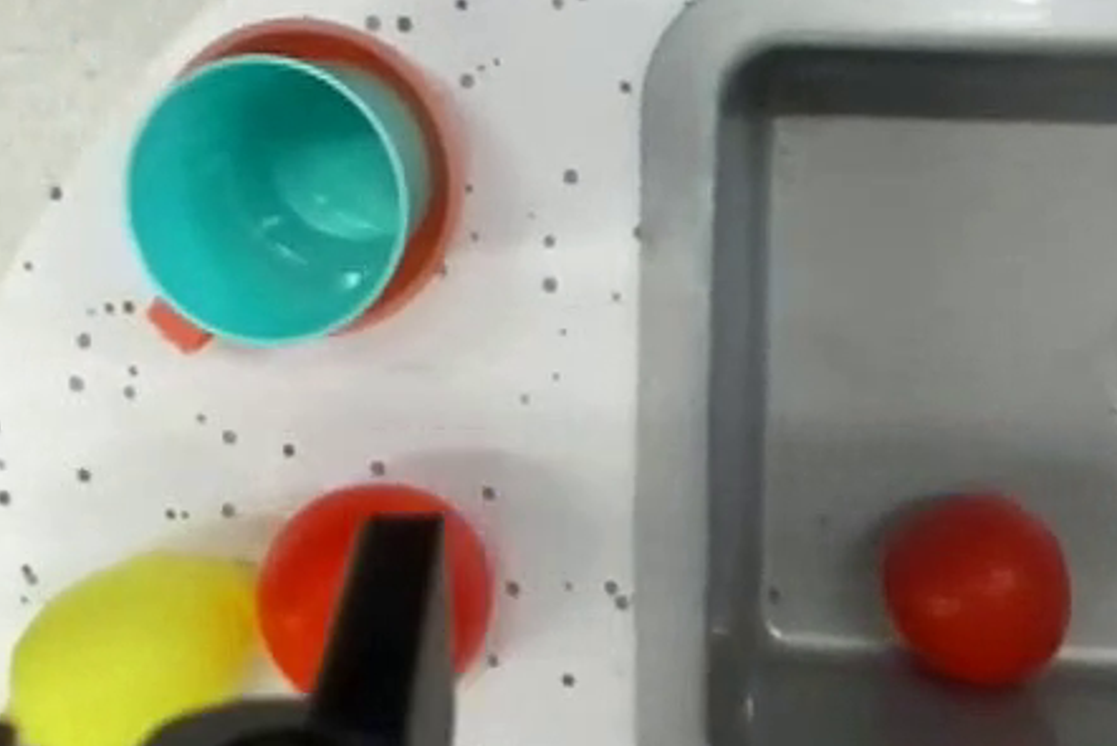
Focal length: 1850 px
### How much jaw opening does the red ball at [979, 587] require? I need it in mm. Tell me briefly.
The real-world width of the red ball at [979, 587] is close to 41 millimeters.

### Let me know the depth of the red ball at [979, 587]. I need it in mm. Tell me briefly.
Relative to the camera, the red ball at [979, 587] sits at a depth of 416 millimeters.

